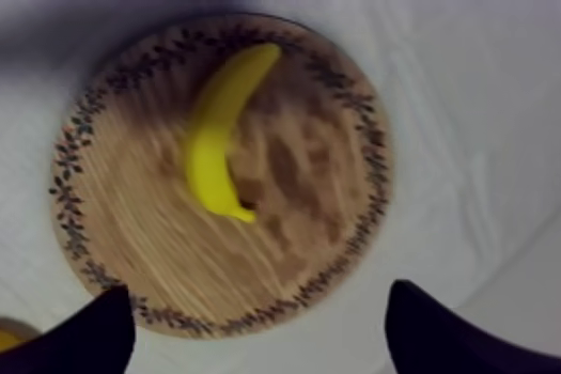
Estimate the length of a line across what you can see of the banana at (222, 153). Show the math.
Physical span ≈ 12.1 cm
Endpoints: (213, 213), (239, 52)
Span in pixels = √((239 - 213)² + (213 - 52)²) = 163 px
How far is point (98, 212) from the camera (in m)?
0.307
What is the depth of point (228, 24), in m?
0.273
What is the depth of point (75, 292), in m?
0.344
